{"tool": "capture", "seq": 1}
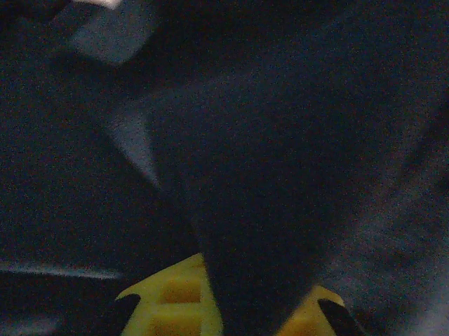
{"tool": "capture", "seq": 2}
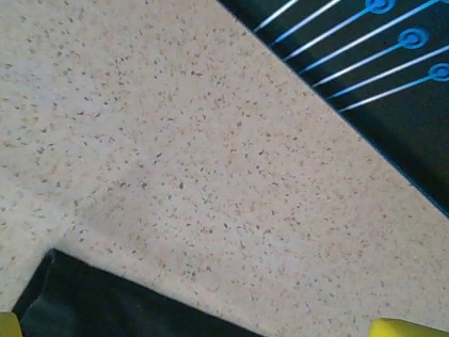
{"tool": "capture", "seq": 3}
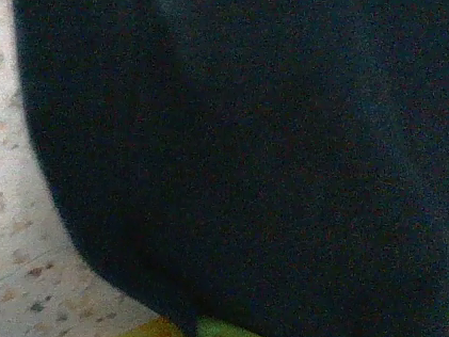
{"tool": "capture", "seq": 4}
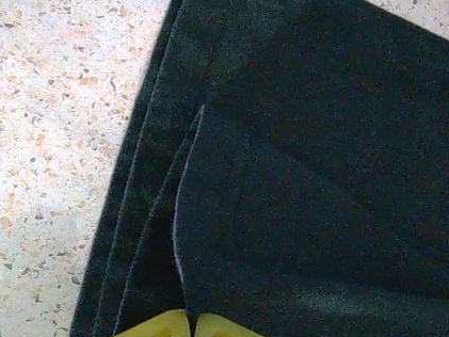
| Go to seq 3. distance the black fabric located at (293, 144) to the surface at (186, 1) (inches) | 1.6 |
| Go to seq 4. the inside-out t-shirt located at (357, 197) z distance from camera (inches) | 8.9 |
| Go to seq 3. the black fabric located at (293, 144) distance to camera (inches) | 4.0 |
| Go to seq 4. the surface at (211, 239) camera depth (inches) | 7.2 |
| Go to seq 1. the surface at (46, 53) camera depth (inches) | 7.0 |
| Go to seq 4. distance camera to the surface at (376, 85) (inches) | 9.5 |
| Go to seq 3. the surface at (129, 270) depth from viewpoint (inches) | 3.6 |
